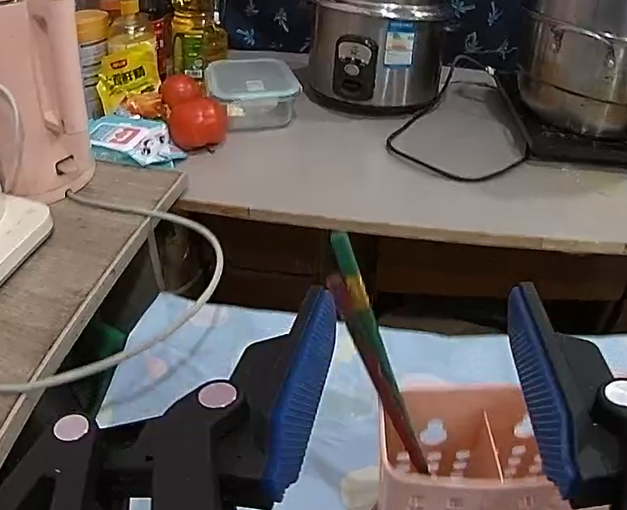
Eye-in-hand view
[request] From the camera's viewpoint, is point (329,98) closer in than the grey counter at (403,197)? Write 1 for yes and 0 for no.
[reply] 0
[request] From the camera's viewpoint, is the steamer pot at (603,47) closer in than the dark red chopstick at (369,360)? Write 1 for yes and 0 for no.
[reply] 0
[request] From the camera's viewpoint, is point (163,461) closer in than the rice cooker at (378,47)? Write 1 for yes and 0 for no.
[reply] 1
